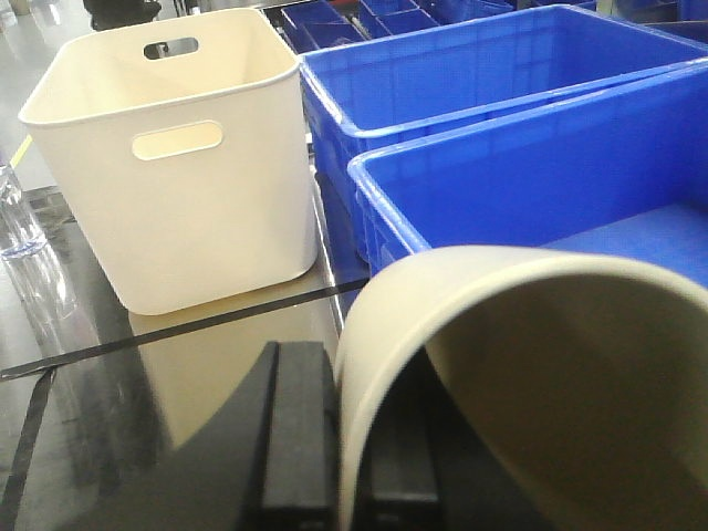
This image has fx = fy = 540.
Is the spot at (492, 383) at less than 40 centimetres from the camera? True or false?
true
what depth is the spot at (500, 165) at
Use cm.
51.4 centimetres.
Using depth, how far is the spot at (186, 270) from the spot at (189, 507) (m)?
Estimated: 0.515 metres.
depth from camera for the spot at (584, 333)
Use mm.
Its depth is about 132 millimetres.
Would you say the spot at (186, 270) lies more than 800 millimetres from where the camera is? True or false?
false
